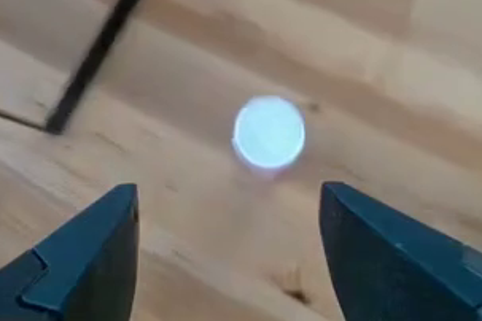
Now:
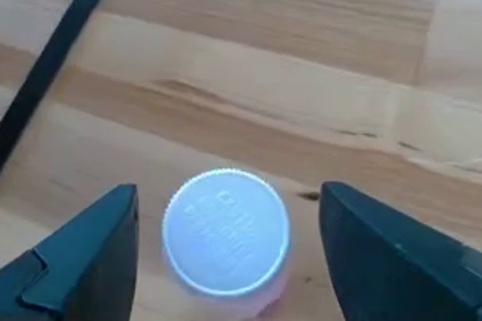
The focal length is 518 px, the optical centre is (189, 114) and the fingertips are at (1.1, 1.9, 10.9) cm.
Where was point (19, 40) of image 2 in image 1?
out of view
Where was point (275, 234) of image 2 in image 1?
[297, 135]
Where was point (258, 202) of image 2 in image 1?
[287, 115]
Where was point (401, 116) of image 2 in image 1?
[386, 60]
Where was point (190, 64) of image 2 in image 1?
[240, 2]
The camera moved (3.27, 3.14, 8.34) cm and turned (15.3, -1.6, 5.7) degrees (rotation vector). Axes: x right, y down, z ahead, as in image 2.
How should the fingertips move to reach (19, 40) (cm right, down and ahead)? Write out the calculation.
Same point in image 1: out of view, so can't triangulate
Estimated depth ~ 22.1 cm
Right of the camera = (x - centre x) * depth / focal length = (19 - 189) * 22.1 / 518 = -7.3 cm
Down from the camera = (y - centre y) * depth / focal length = (40 - 114) * 22.1 / 518 = -3.2 cm
From the fingertips = (right, down, depth) - fingertips = (-7.3, -3.2, 22.1) - (1.1, 1.9, 10.9) = (-8.4, -5.1, 11.2) cm
Between the fingers? no
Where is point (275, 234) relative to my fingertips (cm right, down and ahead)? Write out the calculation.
Same point in image 1: (297, 135)
Lens distortion: small
Without the rotation = (297, 135) rotated by (-15.3, 1.6, -5.7) degrees = (326, 266)
Parallax in x = 326 - 275 = 51 px
Pixels from centre = 326 - 189 = 137 px
Depth = (focal length * move right - pixels from centre * move ahead) / parallax = (518 * 3.27 - 137 * 8.34) / 51 = (1693.86 - 1142.58) / 51 = 551.28 / 51 = 10.8 cm
Right of the camera = (x - centre x) * depth / focal length = (275 - 189) * 10.8 / 518 = 1.8 cm
Down from the camera = (y - centre y) * depth / focal length = (234 - 114) * 10.8 / 518 = 2.5 cm
From the fingertips = (right, down, depth) - fingertips = (1.8, 2.5, 10.8) - (1.1, 1.9, 10.9) = (0.7, 0.6, -0.1) cm
Between the fingers? yes
